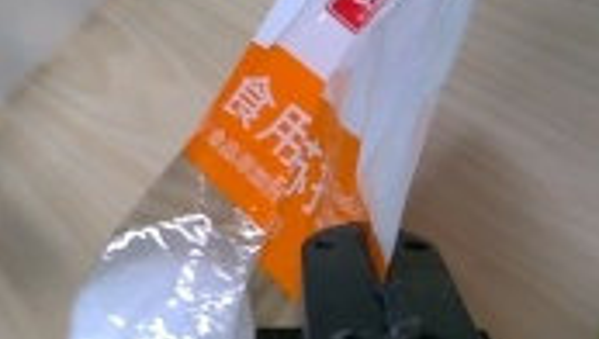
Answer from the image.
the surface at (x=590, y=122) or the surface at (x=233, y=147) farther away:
surface at (x=590, y=122)
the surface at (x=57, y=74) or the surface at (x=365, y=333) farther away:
surface at (x=57, y=74)
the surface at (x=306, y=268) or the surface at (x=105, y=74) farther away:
surface at (x=105, y=74)
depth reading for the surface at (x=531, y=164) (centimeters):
21.3
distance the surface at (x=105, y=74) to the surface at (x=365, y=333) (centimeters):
26.5
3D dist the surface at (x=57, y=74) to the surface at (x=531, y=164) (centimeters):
21.8
